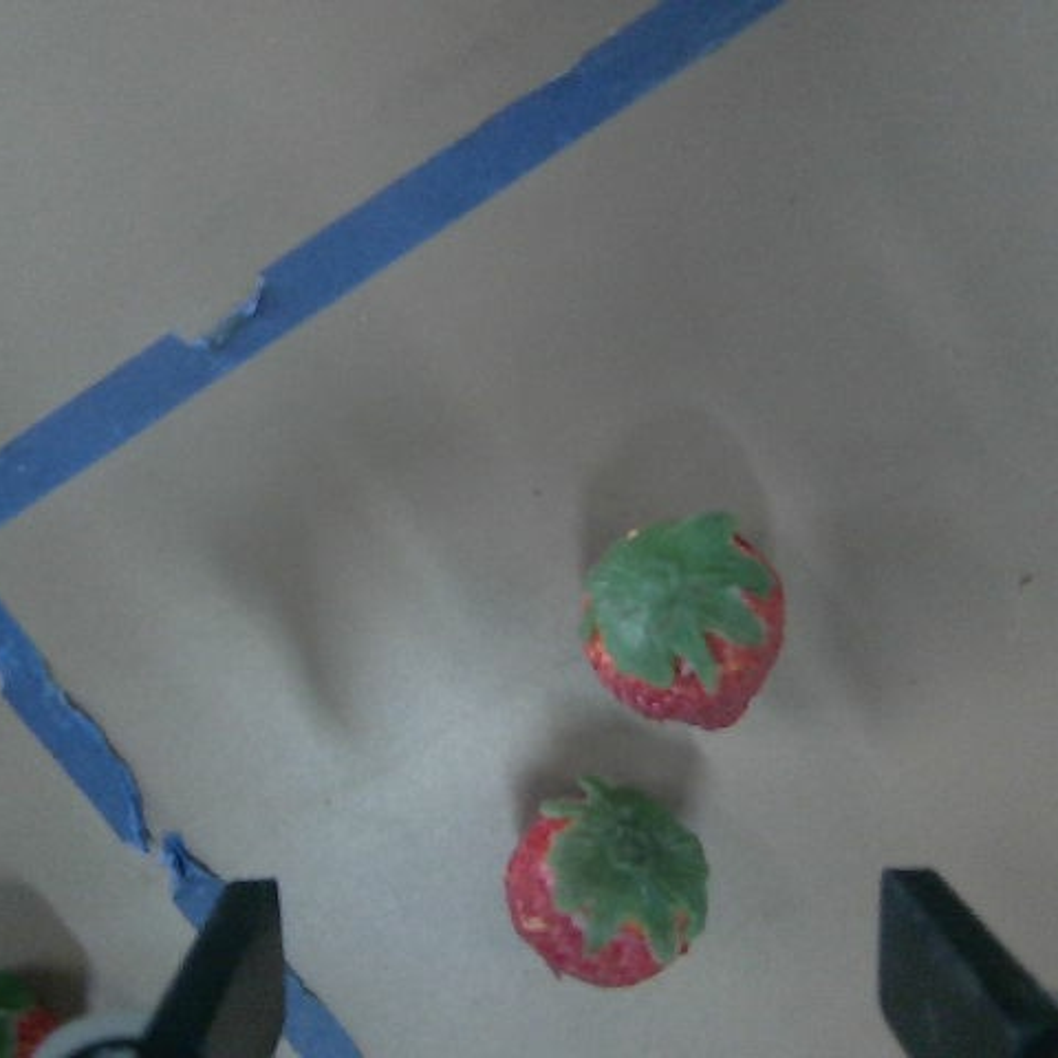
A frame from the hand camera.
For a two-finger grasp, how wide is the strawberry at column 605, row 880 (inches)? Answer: about 1.2 inches
